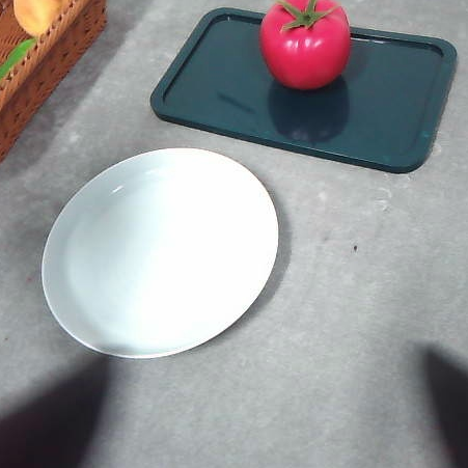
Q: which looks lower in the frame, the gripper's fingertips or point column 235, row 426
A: Point column 235, row 426.
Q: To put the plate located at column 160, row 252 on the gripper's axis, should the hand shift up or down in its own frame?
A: Down.
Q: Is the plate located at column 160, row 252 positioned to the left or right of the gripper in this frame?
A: Left.
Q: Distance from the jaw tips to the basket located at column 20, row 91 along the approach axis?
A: 357 millimeters.
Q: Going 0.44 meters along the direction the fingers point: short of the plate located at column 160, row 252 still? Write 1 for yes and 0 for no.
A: 0
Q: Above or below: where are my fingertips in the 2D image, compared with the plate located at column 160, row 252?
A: Below.
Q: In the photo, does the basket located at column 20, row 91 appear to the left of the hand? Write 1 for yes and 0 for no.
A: 1
